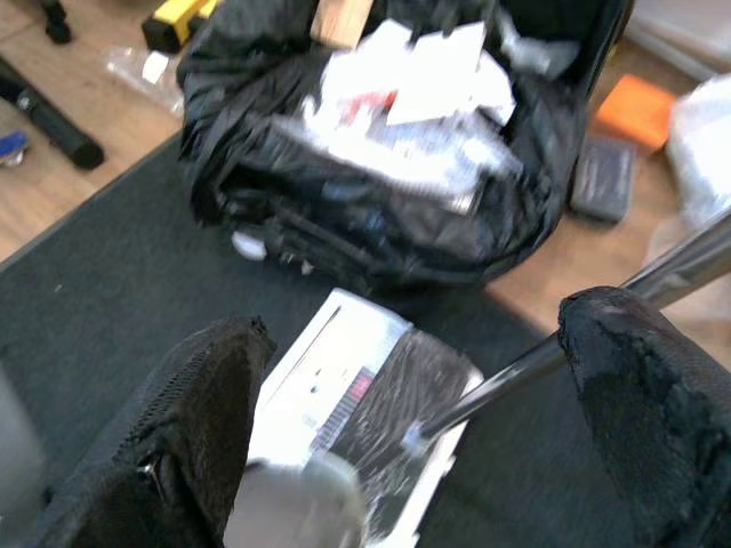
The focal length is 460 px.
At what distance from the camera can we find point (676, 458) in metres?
0.07

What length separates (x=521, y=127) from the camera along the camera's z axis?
54.4 cm

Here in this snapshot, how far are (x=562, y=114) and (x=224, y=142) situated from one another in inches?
15.28

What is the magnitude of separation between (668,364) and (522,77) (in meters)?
0.58

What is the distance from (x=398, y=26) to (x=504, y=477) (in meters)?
0.62

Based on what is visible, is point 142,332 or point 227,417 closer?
point 227,417

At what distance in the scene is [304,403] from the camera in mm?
588

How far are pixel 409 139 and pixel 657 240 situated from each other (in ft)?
1.48

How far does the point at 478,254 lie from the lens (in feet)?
1.64

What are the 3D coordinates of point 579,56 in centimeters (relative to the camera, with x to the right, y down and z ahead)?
(27.2, -27.3, 59.2)

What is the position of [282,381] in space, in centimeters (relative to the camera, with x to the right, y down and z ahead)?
(-10.7, 14.4, 59.4)

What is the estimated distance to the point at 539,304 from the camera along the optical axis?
67.5cm

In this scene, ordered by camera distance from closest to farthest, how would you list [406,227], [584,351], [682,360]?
[682,360], [584,351], [406,227]

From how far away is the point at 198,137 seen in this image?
55.2 centimetres

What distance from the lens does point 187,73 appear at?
1.822 feet

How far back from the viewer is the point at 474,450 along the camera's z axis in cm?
58.3

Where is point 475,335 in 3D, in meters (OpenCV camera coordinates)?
(0.152, 0.091, 0.647)

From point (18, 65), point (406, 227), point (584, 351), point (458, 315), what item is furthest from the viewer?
point (18, 65)

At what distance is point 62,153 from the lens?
782 millimetres

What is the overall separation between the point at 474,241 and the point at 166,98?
628mm

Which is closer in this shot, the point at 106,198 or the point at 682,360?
the point at 682,360

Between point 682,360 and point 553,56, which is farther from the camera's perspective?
point 553,56

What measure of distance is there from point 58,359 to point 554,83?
0.72 m
